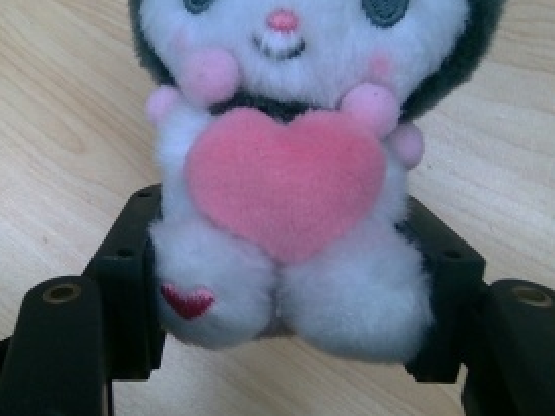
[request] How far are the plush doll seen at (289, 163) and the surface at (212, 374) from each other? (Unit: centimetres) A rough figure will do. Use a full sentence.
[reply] The plush doll seen at (289, 163) and the surface at (212, 374) are 14 centimetres apart.
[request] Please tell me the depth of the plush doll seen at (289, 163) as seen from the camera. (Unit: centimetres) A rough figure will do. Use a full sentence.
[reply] The plush doll seen at (289, 163) sits 6 centimetres from the camera.
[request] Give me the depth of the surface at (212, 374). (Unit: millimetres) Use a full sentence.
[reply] The distance from the camera to the surface at (212, 374) is 174 millimetres.
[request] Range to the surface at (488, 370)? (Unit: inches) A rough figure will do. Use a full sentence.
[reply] In this image, the depth of the surface at (488, 370) is roughly 3 inches.
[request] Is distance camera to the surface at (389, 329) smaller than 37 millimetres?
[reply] Nope
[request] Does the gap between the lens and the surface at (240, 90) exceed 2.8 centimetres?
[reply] Yep
